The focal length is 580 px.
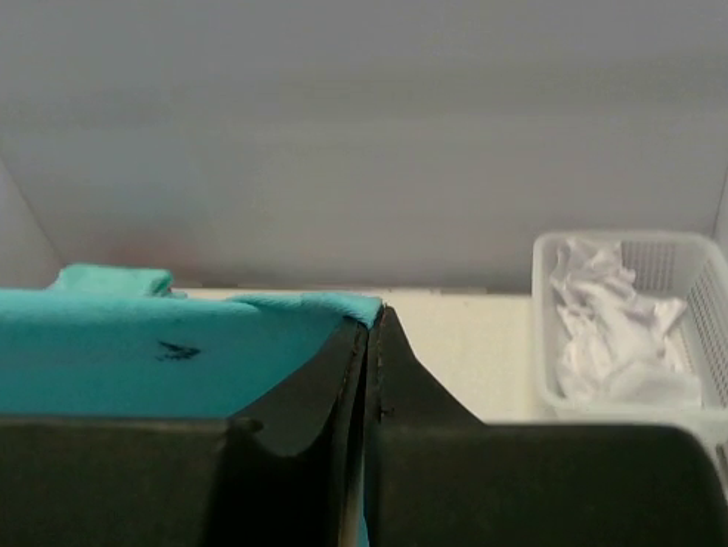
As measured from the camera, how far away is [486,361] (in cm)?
84.7

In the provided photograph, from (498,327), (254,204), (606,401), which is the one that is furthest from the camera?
(254,204)

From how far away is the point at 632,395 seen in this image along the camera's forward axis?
0.679 meters

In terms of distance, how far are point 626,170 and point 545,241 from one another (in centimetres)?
15.6

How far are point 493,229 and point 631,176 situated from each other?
221 millimetres

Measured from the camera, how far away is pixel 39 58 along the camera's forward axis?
35.70 inches

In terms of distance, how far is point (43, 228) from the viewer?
1.150 m

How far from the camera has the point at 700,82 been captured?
71.2 cm

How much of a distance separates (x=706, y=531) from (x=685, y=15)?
80.9 cm

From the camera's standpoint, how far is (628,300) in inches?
31.87

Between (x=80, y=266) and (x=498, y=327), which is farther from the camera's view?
(x=80, y=266)

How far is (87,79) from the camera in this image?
0.910 metres

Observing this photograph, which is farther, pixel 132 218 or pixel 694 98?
pixel 132 218

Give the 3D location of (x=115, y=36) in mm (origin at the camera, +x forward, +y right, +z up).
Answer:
(853, -363, 348)

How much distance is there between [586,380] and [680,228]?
30.7 cm

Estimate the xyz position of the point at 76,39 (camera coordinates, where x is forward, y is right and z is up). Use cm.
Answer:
(87.0, -42.9, 34.9)

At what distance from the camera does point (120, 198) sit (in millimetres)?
1057

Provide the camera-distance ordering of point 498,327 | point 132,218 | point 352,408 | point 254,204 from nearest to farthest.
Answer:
1. point 352,408
2. point 498,327
3. point 254,204
4. point 132,218

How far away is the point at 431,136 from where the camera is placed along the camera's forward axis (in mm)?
845

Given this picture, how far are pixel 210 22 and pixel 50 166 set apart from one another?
1.448 feet

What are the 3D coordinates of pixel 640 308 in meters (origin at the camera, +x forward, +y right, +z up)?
(0.801, 0.393, -0.050)

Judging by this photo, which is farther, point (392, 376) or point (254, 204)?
point (254, 204)

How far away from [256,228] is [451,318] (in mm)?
376
